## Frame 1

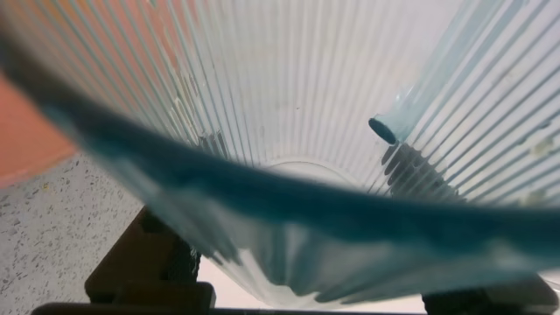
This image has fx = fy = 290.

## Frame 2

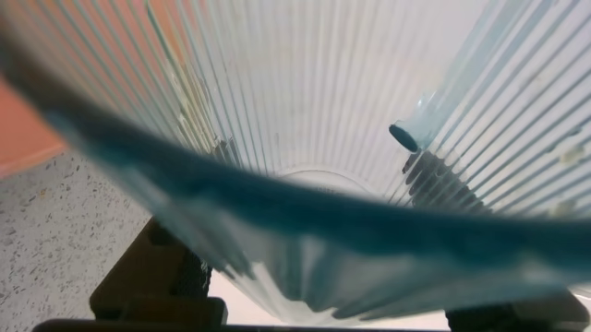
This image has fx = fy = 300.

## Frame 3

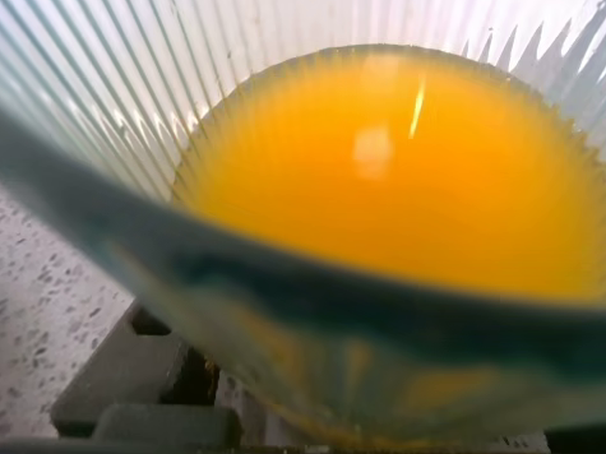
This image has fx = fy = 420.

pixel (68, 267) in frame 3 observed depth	14cm.
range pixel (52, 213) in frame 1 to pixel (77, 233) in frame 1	4cm.
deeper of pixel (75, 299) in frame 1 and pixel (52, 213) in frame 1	Pixel (75, 299) in frame 1.
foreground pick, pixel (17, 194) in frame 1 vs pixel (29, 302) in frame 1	Pixel (17, 194) in frame 1.
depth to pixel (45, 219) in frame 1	18cm.
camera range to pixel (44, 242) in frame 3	15cm.
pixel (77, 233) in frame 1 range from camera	22cm.
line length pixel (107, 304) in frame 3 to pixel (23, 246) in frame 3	4cm.
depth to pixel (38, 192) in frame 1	17cm.
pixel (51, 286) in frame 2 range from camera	20cm.
